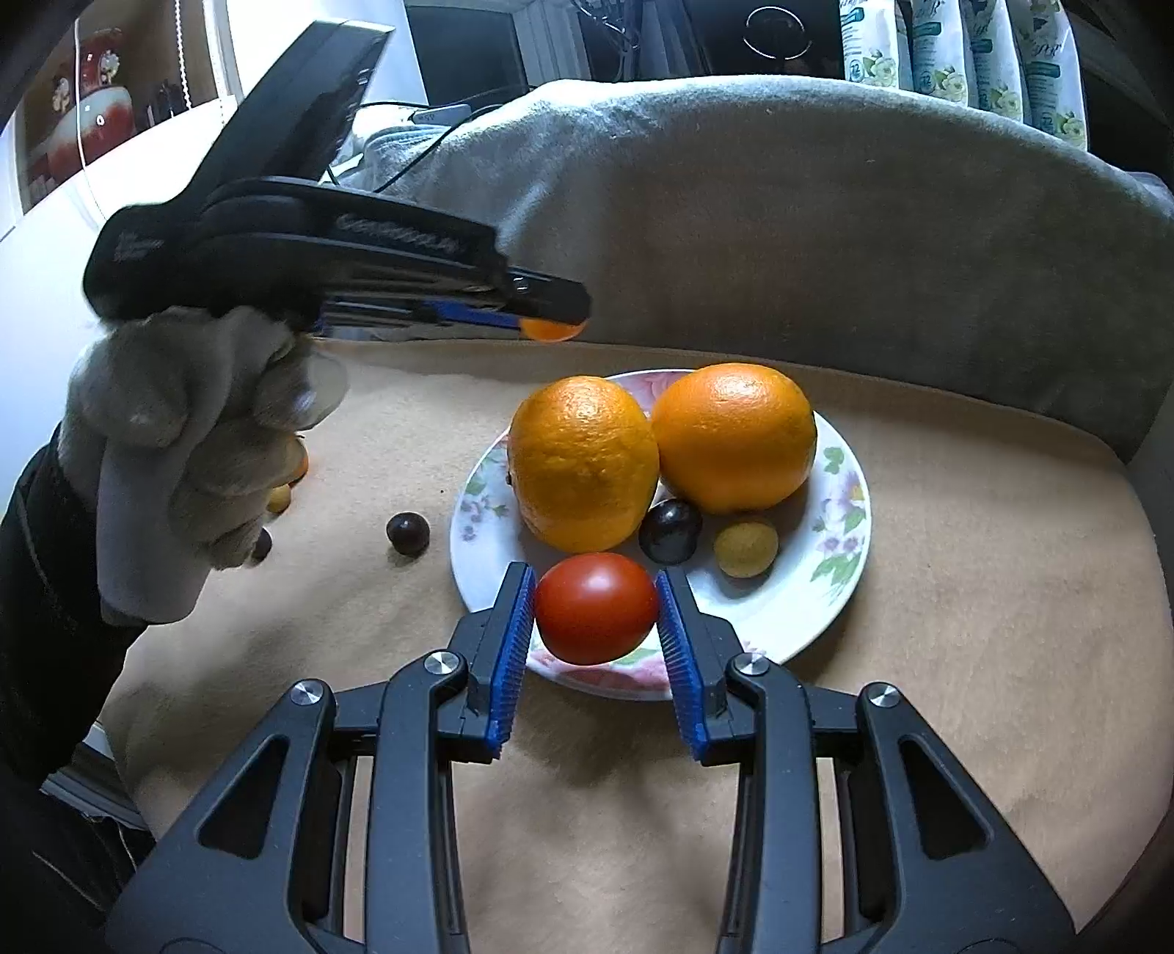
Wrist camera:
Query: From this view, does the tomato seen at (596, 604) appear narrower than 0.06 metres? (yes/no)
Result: Yes
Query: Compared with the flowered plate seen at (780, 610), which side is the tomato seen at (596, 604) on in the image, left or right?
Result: left
